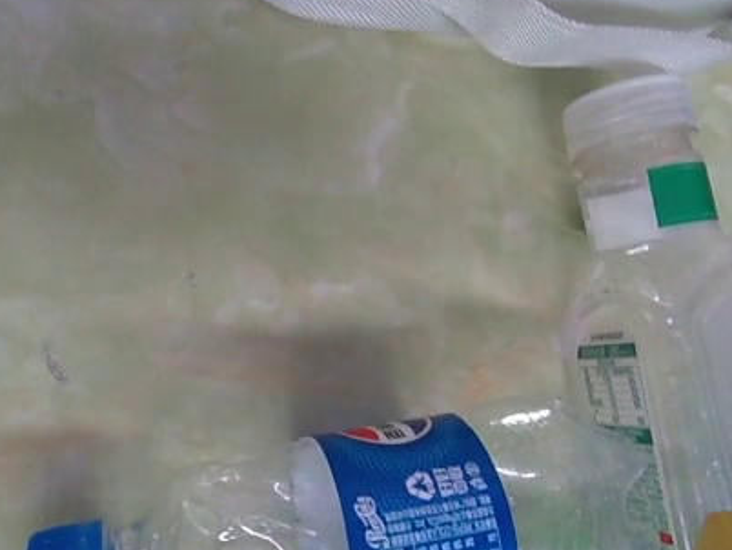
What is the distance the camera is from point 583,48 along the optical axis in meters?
0.220

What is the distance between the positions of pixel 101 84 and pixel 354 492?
0.452 feet

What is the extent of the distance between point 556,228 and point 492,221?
26 mm

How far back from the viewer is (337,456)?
17.3cm

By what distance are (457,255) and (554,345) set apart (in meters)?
0.048

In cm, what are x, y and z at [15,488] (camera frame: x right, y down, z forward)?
(-9.3, 5.7, 18.4)

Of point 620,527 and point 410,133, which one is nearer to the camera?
point 620,527

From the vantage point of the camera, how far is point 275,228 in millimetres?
222

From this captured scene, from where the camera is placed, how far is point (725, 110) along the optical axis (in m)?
0.303

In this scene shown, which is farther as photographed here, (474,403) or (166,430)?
(474,403)

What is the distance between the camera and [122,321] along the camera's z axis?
7.91 inches

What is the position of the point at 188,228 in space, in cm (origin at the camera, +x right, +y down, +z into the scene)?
(-5.3, -1.4, 21.2)

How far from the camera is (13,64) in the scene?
200 mm

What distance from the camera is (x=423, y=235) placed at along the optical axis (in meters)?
0.241

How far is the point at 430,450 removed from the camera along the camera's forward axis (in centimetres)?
17.9

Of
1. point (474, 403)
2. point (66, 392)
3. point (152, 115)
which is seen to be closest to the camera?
point (66, 392)

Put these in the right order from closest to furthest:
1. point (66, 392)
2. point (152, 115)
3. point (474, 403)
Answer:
point (66, 392)
point (152, 115)
point (474, 403)

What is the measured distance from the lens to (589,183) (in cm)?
24.0

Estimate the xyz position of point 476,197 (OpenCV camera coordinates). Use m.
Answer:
(0.038, -0.027, 0.251)

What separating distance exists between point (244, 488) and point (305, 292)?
0.073 m

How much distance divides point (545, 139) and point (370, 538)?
16.5 cm

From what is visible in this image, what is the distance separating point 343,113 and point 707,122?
160 millimetres

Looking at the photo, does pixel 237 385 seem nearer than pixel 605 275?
Yes
